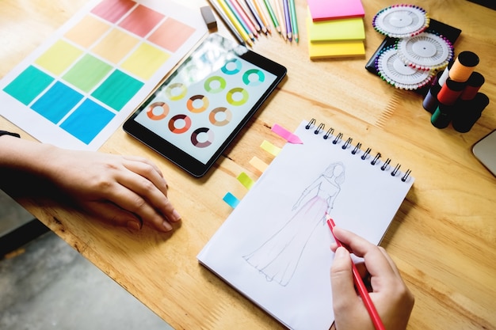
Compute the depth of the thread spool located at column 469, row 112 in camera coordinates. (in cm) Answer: Around 62.1 cm
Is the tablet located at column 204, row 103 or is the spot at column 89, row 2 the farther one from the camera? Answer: The spot at column 89, row 2
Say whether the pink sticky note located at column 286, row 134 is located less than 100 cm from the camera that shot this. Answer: Yep
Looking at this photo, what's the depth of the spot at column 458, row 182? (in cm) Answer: Around 61.5 cm
